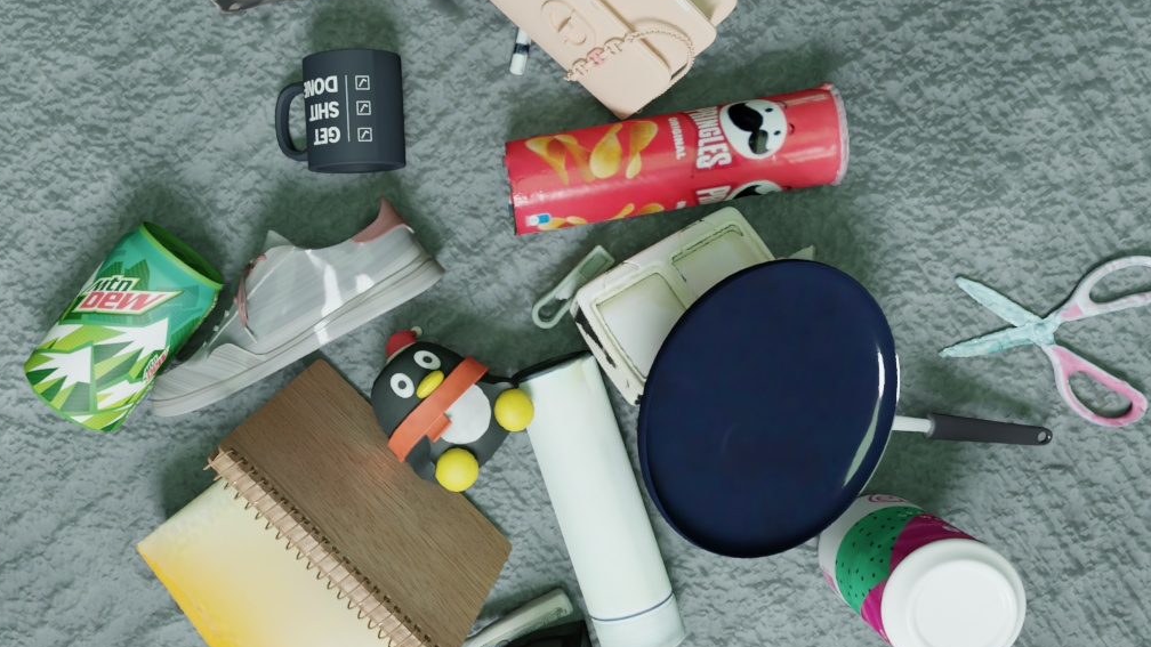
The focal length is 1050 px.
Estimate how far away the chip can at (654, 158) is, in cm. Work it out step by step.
Edges: (509, 191), (846, 130)
Actual size parallel to the image plane ≈ 24.4 cm
Apparent size = √((846 − 509)² + (191 − 130)²) = 342 px
Depth = focal length × actual size / apparent size = 1050 × 24.4 / 342 = 74.9 cm
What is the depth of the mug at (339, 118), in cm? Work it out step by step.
Edges: (274, 113), (404, 113)
Actual size parallel to the image plane ≈ 9.4 cm
Apparent size = 404 − 274 = 130 px
Depth = focal length × actual size / apparent size = 1050 × 9.4 / 130 = 75.9 cm
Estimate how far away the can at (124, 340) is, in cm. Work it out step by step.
Edges: (189, 246), (58, 413)
Actual size parallel to the image plane ≈ 15.8 cm
Apparent size = √((189 − 58)² + (413 − 246)²) = 212 px
Depth = focal length × actual size / apparent size = 1050 × 15.8 / 212 = 78.3 cm
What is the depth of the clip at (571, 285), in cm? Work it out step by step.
Edges: (534, 324), (609, 253)
Actual size parallel to the image plane ≈ 7.7 cm
Apparent size = √((609 − 534)² + (324 − 253)²) = 103 px
Depth = focal length × actual size / apparent size = 1050 × 7.7 / 103 = 78.5 cm
